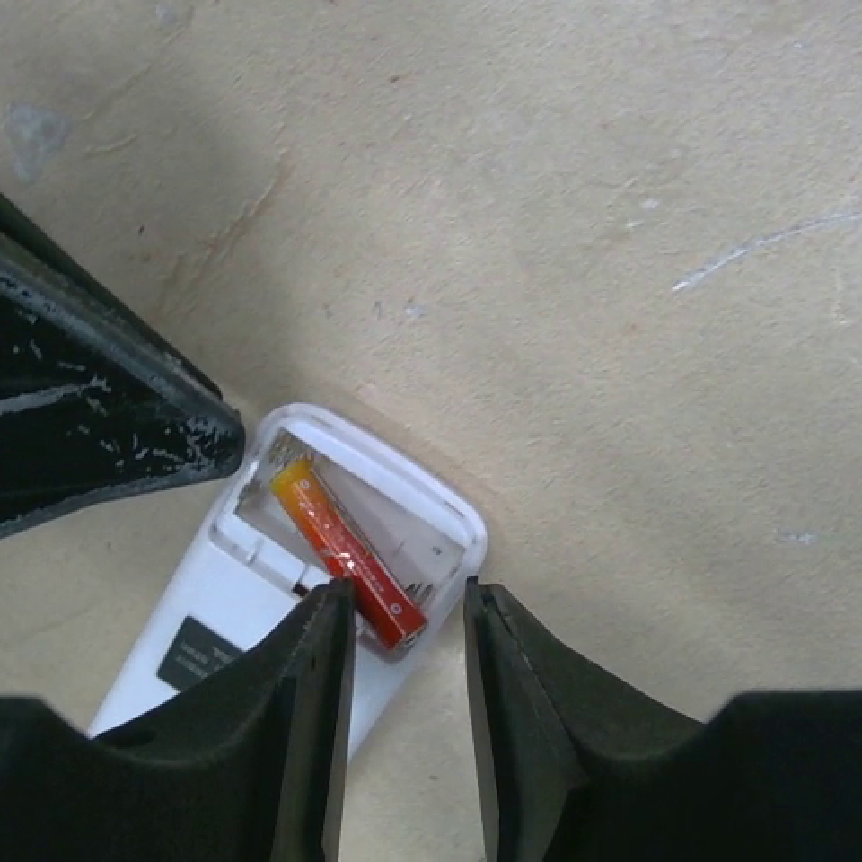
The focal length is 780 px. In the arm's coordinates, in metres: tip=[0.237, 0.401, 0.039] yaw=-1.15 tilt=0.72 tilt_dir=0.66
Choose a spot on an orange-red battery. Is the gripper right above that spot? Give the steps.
Orange-red battery: pixel (392, 615)
Spot straight below the gripper: (429, 553)
Gap right in the picture: about -0.004 m
Gap up in the picture: about -0.008 m
Picture right, in the arm's axes = (cos(yaw), sin(yaw)) = (cos(-1.15), sin(-1.15)) = (0.408, -0.913)
Picture up, in the arm's axes = (-sin(yaw), cos(yaw)) = (0.913, 0.408)
Move = gap right * picture right + gap up * picture up = -0.004 * (0.408, -0.913) + (-0.008) * (0.913, 0.408) = (-0.009, 0.000) m
New position = tip + move = (0.237, 0.401) + (-0.009, 0.000) = (0.228, 0.401) m
Length of the move = sqrt((-0.009)^2 + 0.000^2) = 0.009 m
Lined up (within 0.02 m)? 0.009 < 0.02, so yes
